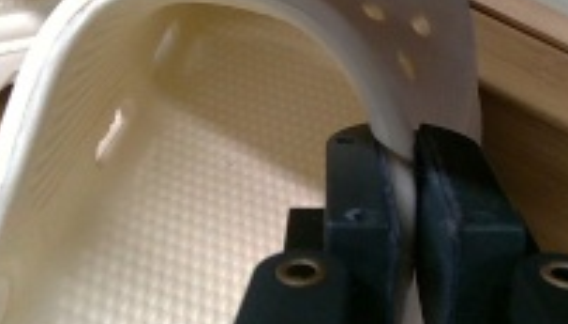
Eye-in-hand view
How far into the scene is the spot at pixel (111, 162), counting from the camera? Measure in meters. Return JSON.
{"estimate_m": 0.174}
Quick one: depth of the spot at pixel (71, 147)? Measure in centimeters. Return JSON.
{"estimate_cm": 14.6}
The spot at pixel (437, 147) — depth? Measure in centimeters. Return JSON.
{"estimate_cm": 9.4}
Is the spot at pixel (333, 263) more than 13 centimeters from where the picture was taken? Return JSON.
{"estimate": false}
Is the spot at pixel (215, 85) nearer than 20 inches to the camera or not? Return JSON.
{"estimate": true}
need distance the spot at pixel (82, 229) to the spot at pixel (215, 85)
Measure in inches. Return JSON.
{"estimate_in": 2.3}
